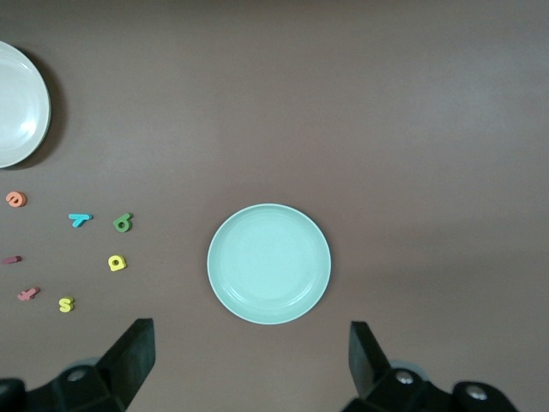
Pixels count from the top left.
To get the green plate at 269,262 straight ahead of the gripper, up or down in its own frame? Shift down.
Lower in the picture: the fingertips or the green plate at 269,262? In the picture, the fingertips appear lower than the green plate at 269,262.
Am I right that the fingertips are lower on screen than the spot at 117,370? No.
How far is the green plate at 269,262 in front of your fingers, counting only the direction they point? That'd be 0.381 meters.
